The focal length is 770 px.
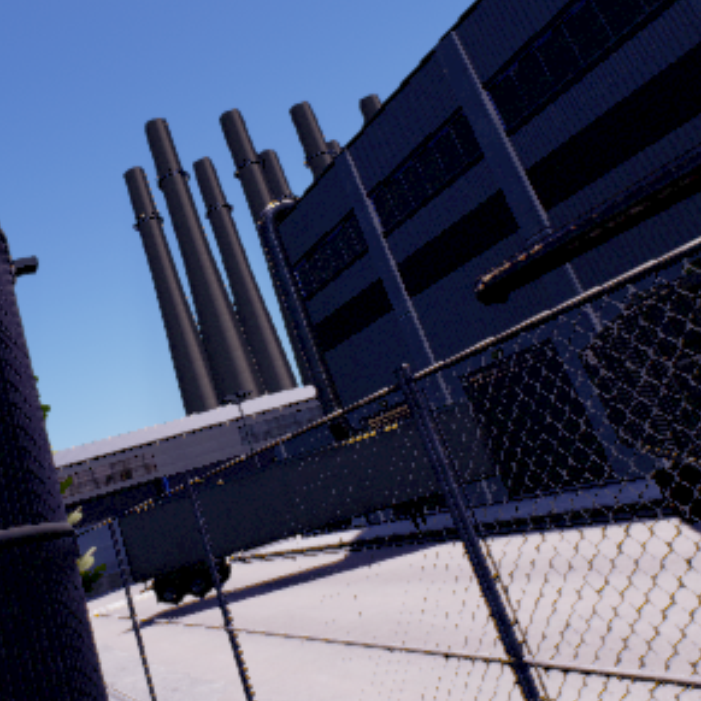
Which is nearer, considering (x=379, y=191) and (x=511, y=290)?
(x=511, y=290)

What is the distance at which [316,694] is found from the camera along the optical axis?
12.2 metres

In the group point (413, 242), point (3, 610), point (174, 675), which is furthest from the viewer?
point (413, 242)

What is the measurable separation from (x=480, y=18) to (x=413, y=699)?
2133cm

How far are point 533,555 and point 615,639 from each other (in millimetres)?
7728

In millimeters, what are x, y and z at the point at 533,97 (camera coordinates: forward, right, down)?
(24715, 5505, -7988)

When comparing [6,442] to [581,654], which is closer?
[6,442]

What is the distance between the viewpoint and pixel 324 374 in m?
37.6

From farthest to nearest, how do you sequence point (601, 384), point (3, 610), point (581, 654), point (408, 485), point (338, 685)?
1. point (408, 485)
2. point (601, 384)
3. point (338, 685)
4. point (581, 654)
5. point (3, 610)

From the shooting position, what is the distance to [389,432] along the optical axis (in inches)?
1088

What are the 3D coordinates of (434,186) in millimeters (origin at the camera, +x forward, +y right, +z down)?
(29462, 2972, -6267)

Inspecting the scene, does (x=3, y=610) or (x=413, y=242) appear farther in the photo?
(x=413, y=242)

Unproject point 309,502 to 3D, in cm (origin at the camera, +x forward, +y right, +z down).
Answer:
(2796, -165, 503)

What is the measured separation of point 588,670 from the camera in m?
4.33

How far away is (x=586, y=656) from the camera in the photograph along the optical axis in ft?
34.9

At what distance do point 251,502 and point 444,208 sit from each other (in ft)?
41.6

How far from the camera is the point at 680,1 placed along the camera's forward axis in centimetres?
2018

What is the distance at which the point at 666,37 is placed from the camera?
20755mm

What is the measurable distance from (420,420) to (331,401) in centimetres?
3248

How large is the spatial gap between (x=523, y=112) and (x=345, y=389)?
1693 centimetres

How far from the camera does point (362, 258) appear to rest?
34.3m

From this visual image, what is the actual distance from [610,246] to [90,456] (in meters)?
42.2

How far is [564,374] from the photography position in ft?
89.2
